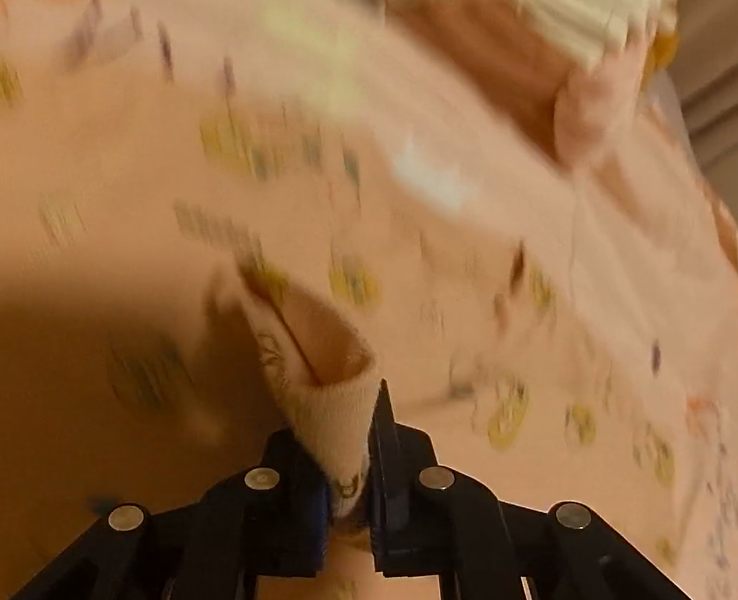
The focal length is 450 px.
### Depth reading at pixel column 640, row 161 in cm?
37.4

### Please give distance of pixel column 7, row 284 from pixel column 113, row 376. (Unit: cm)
4.0

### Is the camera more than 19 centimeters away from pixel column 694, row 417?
Yes.

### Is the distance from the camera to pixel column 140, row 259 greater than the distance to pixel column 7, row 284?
Yes.

